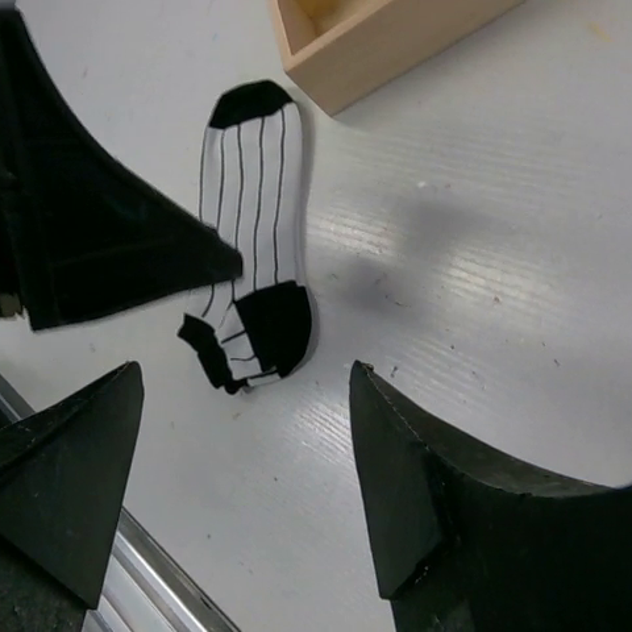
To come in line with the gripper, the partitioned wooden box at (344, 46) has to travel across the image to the left.
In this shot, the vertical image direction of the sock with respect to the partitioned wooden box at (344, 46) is down.
